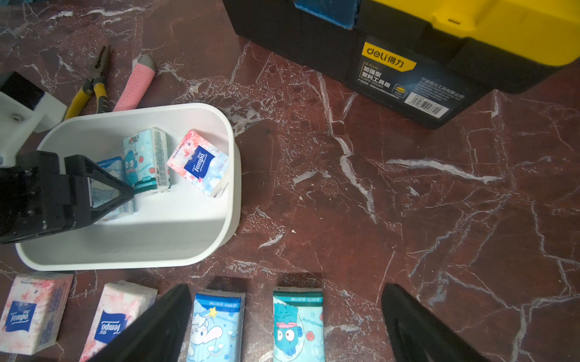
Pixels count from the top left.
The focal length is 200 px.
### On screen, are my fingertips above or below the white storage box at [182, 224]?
In the image, the fingertips are below the white storage box at [182, 224].

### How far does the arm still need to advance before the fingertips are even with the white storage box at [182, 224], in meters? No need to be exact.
Depth-wise, along the approach, the white storage box lies in front of the fingers by 0.15 meters.

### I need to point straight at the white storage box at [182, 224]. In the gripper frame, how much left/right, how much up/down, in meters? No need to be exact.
The in-plane displacement from the gripper axis to the white storage box at [182, 224] amounts to 0.14 meters to the left and 0.08 meters down.

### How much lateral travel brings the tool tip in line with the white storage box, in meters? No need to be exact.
With respect to the gripper tips, the lateral displacement of the white storage box is 0.14 meters to the left.

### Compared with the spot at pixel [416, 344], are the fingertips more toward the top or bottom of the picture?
The fingertips are closer to the top edge than the spot at pixel [416, 344].

